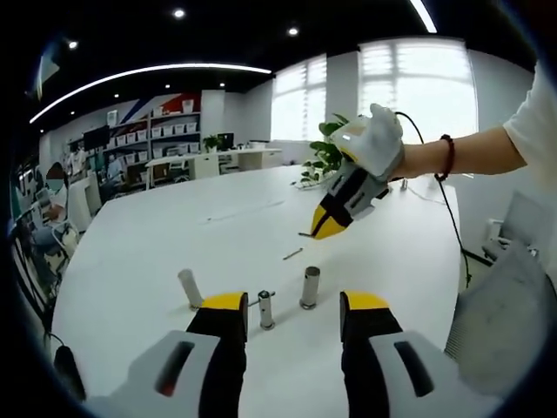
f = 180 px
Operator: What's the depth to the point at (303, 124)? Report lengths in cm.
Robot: 345.2 cm
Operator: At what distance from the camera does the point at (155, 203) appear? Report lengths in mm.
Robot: 601 mm
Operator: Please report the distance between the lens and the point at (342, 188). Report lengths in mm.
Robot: 250 mm
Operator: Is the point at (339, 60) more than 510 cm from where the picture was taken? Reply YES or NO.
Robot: NO
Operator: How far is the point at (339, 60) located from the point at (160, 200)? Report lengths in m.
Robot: 3.323 m
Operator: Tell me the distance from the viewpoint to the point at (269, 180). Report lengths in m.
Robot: 0.934 m
